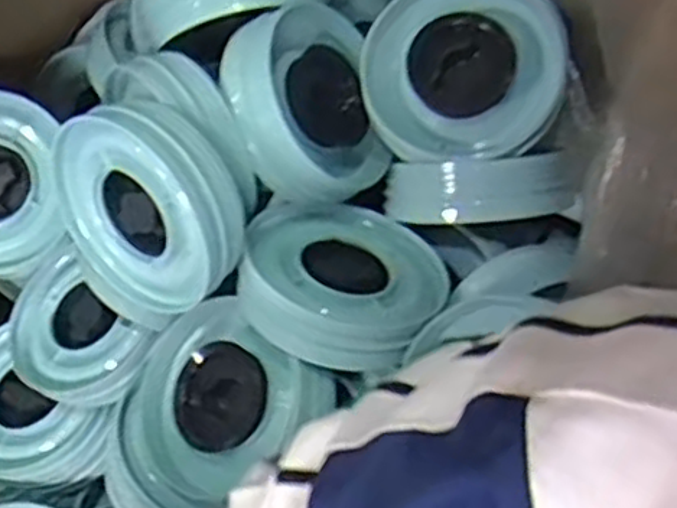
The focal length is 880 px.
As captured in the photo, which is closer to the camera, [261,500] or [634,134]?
[261,500]

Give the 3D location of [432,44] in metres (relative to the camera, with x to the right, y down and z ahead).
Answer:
(0.062, -0.139, 0.583)

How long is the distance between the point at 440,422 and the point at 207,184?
328mm

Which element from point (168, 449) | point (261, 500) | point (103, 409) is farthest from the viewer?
point (103, 409)

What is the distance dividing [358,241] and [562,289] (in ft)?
0.455

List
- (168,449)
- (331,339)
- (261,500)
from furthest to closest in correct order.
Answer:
(168,449) → (331,339) → (261,500)

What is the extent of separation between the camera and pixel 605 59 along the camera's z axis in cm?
61.3

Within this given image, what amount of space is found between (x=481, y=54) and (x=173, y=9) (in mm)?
216

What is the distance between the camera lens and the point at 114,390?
0.663 metres

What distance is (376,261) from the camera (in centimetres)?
59.3

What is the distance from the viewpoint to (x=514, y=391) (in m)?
0.199

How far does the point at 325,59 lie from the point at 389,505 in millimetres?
446

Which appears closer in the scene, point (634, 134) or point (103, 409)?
point (634, 134)

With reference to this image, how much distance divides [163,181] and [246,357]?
13.2 cm

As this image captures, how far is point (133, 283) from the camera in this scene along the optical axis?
1.945ft

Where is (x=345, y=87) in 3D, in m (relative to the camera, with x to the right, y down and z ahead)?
(0.005, -0.117, 0.615)

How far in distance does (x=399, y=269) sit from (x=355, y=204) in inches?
2.70

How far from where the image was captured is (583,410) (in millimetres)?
181

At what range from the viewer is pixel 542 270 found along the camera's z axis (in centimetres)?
56.7

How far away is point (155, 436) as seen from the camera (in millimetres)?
593

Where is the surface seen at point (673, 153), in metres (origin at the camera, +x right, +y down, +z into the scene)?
(0.173, -0.052, 0.457)

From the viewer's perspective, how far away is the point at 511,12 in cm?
60.6

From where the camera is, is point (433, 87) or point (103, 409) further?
point (103, 409)
